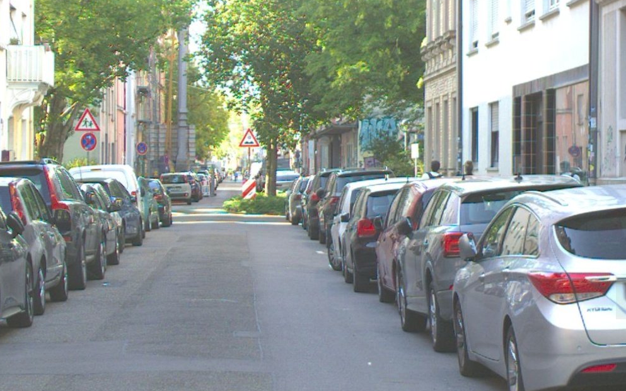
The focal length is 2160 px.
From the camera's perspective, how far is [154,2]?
72.3 m

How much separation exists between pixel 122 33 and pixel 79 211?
45741mm

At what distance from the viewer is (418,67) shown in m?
67.7

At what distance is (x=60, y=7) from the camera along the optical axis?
70737 mm

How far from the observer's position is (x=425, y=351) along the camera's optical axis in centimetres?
1909

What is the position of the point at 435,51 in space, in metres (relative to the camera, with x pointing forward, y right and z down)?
(69.43, 3.94, -4.58)

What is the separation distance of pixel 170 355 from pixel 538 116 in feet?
83.9

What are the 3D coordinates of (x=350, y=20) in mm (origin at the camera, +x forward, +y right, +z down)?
(77229, 1345, -6233)

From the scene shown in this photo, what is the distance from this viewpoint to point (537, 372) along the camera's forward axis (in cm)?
1387

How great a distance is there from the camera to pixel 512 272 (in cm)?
1510

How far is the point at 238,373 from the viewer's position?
1659 cm

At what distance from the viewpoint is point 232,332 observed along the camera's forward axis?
815 inches

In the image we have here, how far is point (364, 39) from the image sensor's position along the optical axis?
69215 millimetres

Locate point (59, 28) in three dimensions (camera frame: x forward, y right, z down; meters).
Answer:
(73.34, -8.63, -5.65)

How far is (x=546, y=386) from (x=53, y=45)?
47075mm

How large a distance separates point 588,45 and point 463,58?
21.9 m
